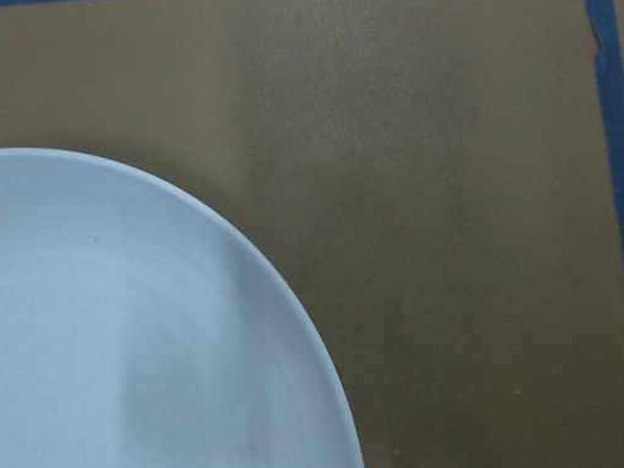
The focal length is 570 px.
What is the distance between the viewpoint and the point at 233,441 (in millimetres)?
186

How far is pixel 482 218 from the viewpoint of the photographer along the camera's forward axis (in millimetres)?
199

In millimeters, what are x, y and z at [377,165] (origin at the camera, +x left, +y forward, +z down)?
(-23, 205, -25)

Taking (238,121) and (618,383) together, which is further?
(238,121)

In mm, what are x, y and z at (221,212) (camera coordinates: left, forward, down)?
(33, 205, -8)

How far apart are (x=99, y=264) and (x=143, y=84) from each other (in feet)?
0.23

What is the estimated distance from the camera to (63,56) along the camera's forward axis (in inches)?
8.71

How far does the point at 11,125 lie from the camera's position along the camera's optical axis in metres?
0.22

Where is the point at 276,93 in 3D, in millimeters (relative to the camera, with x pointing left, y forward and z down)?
(13, 213, -53)

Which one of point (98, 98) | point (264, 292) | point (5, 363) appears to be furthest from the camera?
point (98, 98)

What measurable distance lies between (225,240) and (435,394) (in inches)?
3.31

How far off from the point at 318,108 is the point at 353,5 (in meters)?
0.04

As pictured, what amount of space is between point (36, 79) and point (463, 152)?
0.17 meters

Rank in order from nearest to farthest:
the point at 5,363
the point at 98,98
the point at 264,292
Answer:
the point at 264,292 < the point at 5,363 < the point at 98,98

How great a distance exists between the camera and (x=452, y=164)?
203 mm

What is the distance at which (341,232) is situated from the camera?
20.1 cm

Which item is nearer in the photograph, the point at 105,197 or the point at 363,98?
the point at 105,197

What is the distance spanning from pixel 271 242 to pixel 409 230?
0.05 metres

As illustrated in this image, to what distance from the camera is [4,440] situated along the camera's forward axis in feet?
0.62

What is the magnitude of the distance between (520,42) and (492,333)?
0.11m

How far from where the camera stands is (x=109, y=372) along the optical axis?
193 mm

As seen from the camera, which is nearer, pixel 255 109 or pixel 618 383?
pixel 618 383

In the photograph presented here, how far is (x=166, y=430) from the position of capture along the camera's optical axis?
0.19m
